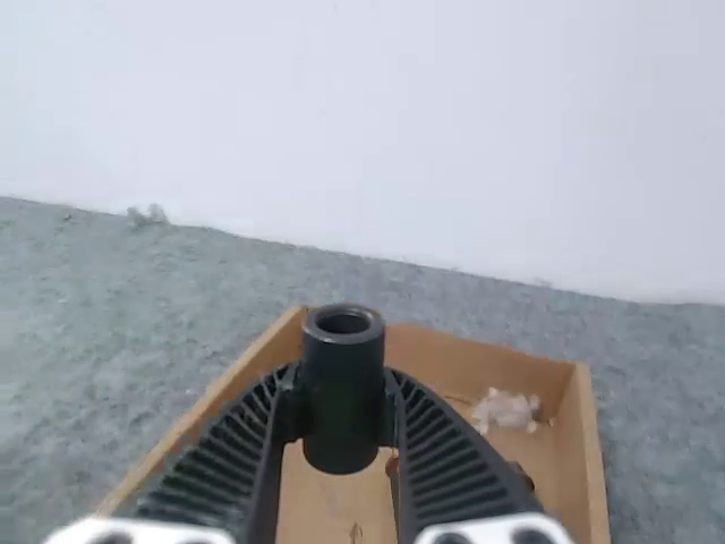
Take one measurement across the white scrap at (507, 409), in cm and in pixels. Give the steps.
Real span ≈ 3.4 cm
Edges: (470, 411), (539, 408)
Apparent span = √((539 − 470)² + (411 − 408)²) = 69 px
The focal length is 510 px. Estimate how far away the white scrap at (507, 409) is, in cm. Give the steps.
Depth = focal length × real span / apparent span = 510 × 3.4 / 69 = 25.1 cm
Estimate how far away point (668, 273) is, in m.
0.37
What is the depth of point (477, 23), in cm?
34.4
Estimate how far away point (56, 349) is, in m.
0.31
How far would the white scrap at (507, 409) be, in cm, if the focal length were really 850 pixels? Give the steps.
Depth = focal length × real span / apparent span = 850 × 3.4 / 69 = 41.9 cm
